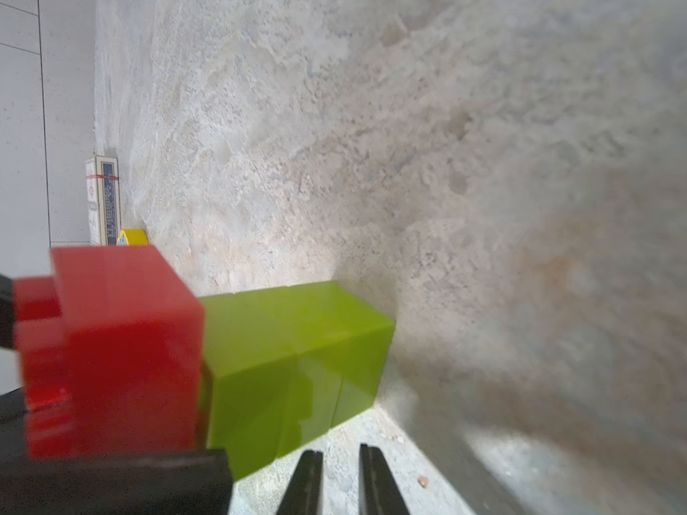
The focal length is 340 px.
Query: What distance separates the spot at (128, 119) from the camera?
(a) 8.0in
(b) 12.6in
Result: (b) 12.6in
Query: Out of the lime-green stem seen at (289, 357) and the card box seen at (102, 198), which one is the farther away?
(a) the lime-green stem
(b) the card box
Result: (b) the card box
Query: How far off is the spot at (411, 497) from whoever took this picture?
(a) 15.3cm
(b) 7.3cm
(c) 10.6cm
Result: (c) 10.6cm
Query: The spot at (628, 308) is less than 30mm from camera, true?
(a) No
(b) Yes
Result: (a) No
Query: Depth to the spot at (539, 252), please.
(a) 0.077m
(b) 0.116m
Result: (a) 0.077m
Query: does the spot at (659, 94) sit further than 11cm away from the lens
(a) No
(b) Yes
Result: (a) No
